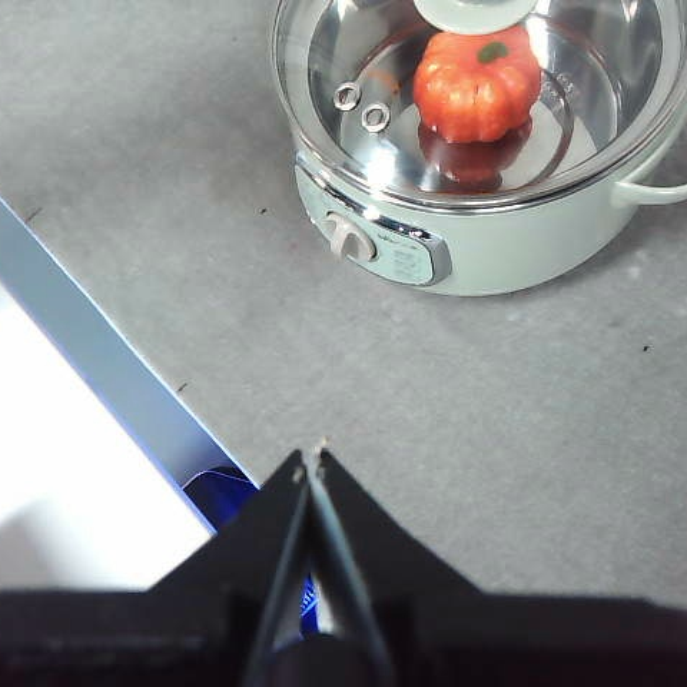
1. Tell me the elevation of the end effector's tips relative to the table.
31.8 cm
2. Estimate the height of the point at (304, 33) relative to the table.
12.1 cm
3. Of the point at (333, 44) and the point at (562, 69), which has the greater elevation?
the point at (333, 44)
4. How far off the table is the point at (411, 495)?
0.0 cm
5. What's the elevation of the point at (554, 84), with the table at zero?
4.0 cm
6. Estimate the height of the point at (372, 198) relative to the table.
13.0 cm
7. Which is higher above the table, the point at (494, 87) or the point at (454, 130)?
the point at (494, 87)
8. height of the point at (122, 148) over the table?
0.0 cm
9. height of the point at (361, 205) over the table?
11.9 cm
